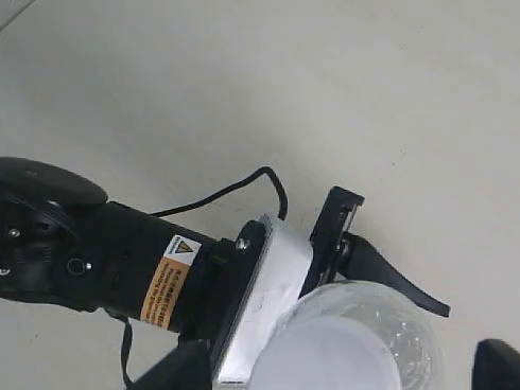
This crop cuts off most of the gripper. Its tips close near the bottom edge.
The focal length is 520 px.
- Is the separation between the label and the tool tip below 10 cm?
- No
